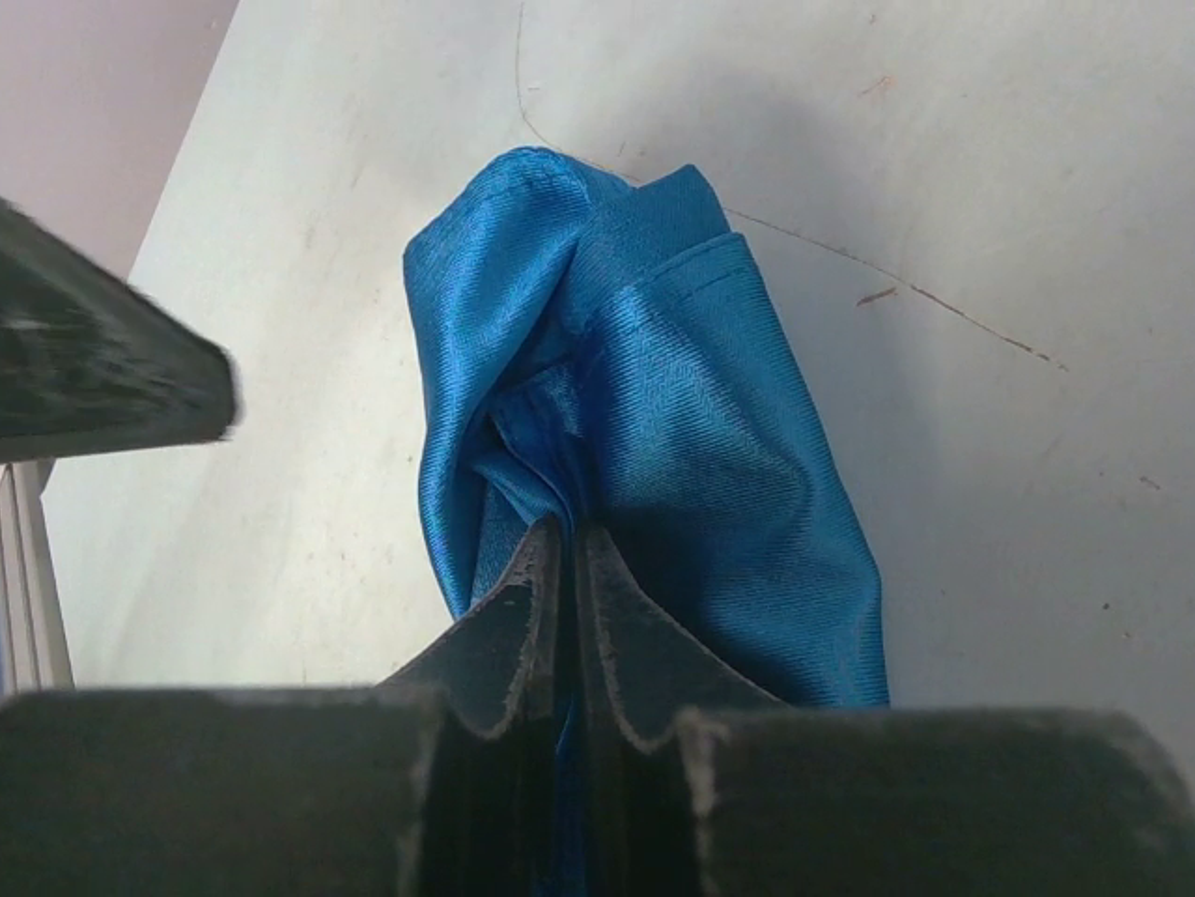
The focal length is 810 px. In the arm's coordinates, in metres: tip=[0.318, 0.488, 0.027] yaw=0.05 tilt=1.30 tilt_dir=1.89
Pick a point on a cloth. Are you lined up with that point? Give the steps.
Cloth: pixel (620, 415)
Going straight down, the gripper lands at: (567, 540)
Offset right in the picture ≈ 0.029 m
Offset up in the picture ≈ 0.013 m
Picture right, in the arm's axes = (cos(yaw), sin(yaw)) = (cos(0.05), sin(0.05)) = (0.999, 0.050)
Picture up, in the arm's axes = (-sin(yaw), cos(yaw)) = (-0.050, 0.999)
Move = offset right × picture right + offset up × picture up = 0.029 × (0.999, 0.050) + 0.013 × (-0.050, 0.999) = (0.028, 0.014) m
New position = tip + move = (0.318, 0.488) + (0.028, 0.014) = (0.346, 0.502) m
Length of the move = √(0.028² + 0.014²) = 0.031 m
Lined up (within 0.02 m)? 0.031 ≥ 0.02, so no
